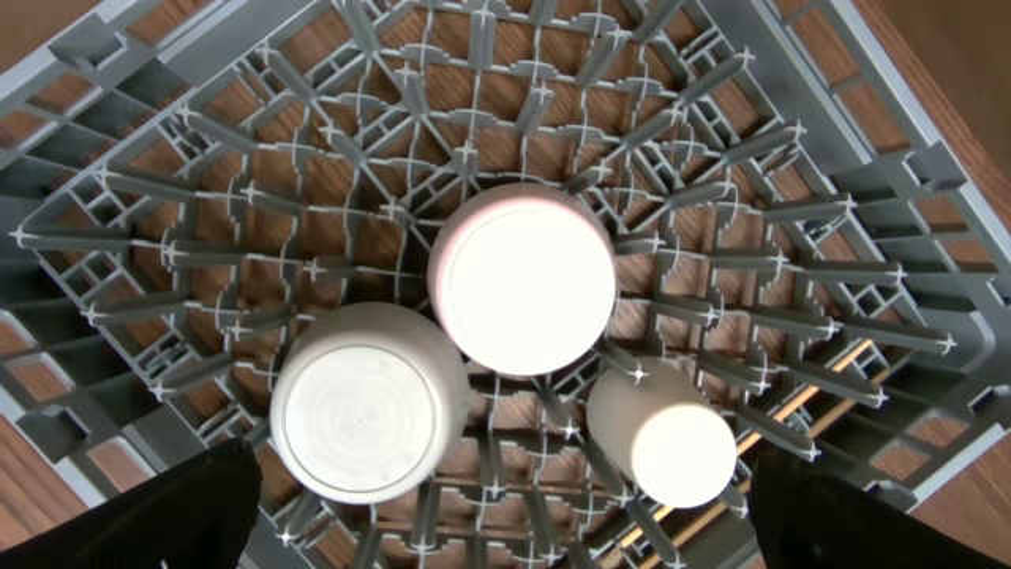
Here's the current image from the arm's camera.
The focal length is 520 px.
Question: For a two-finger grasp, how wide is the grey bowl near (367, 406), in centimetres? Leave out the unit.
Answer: 10.5

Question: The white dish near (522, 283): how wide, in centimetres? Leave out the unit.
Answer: 10.4

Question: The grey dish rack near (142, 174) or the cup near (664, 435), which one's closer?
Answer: cup

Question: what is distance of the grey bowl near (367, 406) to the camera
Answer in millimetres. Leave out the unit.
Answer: 278

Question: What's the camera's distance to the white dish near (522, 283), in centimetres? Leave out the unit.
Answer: 27.7

